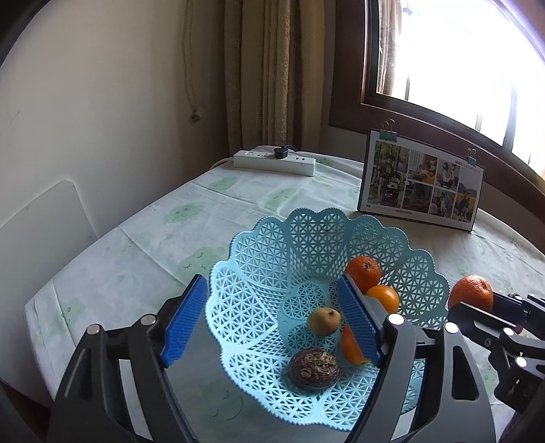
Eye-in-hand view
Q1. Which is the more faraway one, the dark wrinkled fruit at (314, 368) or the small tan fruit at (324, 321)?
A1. small tan fruit

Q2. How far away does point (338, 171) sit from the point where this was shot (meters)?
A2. 0.464

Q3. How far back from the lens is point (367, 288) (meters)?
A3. 0.181

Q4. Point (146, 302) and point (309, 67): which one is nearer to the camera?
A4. point (146, 302)

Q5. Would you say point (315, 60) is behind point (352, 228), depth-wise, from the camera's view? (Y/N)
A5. Y

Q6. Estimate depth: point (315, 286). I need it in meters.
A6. 0.210

